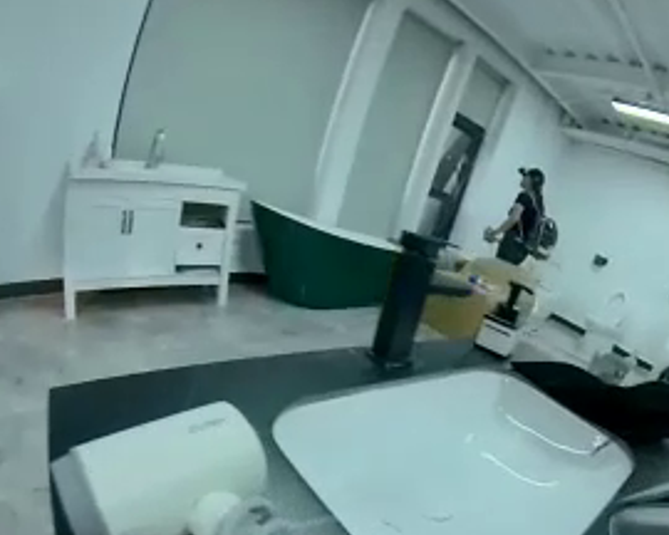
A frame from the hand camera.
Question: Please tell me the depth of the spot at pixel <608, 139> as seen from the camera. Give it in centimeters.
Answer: approx. 406.6 centimeters

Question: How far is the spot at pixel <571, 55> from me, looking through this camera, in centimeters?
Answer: approx. 340.1 centimeters

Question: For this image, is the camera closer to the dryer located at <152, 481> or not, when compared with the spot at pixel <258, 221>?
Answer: yes

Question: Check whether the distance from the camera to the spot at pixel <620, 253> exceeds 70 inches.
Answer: yes

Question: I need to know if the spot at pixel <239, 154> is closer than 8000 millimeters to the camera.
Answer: yes

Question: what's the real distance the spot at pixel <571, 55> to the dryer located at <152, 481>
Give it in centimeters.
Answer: approx. 463.1 centimeters

